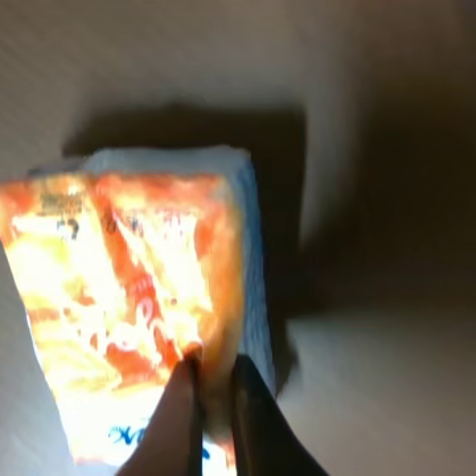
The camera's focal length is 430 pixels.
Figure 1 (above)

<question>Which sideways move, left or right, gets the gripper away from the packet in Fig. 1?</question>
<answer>right</answer>
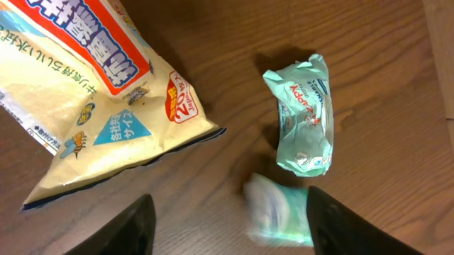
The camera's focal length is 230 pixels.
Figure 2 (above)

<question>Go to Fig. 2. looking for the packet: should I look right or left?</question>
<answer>right</answer>
